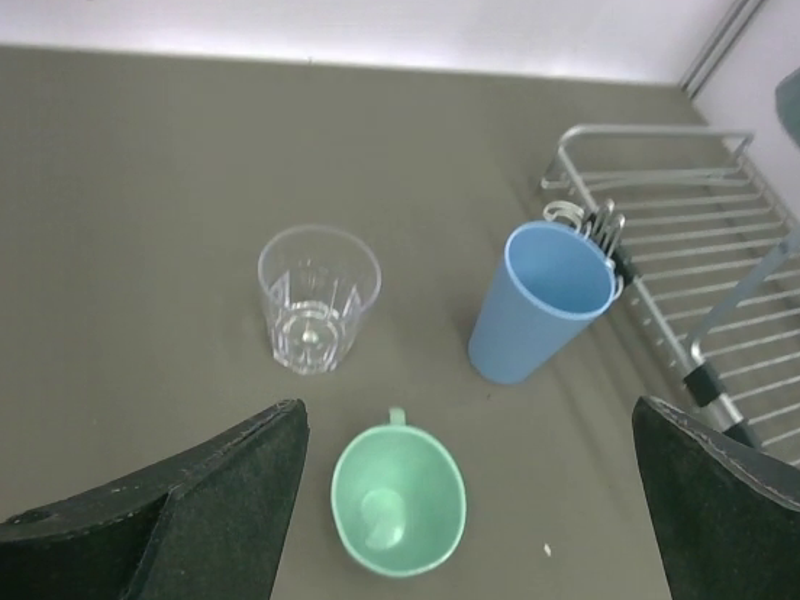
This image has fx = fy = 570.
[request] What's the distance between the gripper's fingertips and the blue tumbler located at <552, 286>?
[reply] Around 33.3 centimeters
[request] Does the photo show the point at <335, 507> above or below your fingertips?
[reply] Below
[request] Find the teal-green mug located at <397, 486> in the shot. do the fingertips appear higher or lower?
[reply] Higher
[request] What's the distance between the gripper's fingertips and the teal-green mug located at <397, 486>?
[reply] Around 27.5 centimeters
